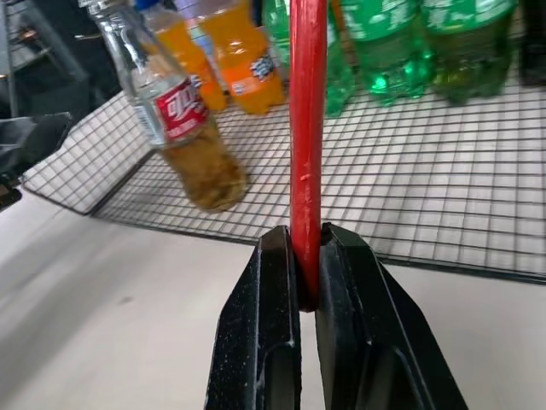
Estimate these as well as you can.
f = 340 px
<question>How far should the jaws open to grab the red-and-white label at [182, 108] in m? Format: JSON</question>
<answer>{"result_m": 0.034}</answer>
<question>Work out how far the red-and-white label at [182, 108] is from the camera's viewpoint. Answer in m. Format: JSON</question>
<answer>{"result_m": 0.248}</answer>
